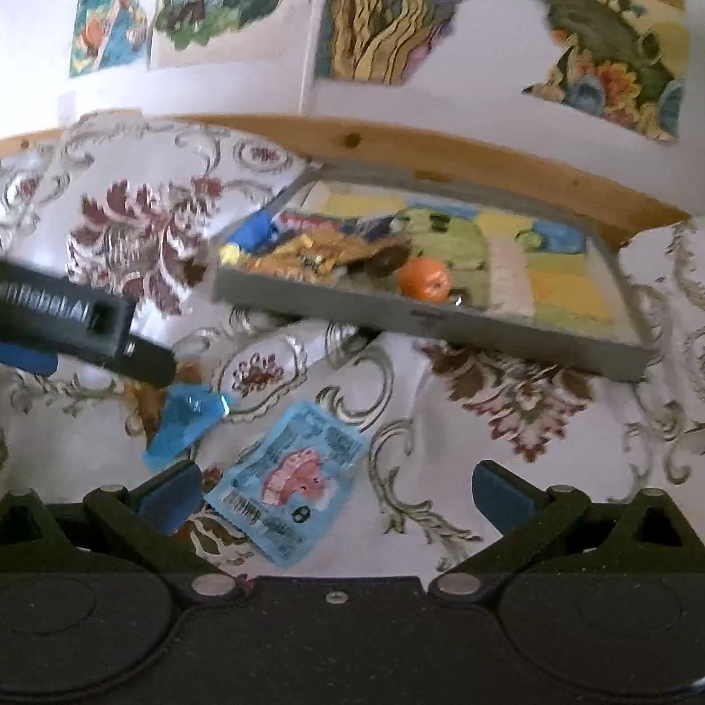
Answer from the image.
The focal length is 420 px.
[INFO] the blue packet at (283,496) span across (centimeters): 6
[INFO] measured depth of the blue packet at (283,496) (centimeters): 23
[INFO] true distance the floral cloth at (374,390) to the blue packet at (283,496) (centimeters): 9
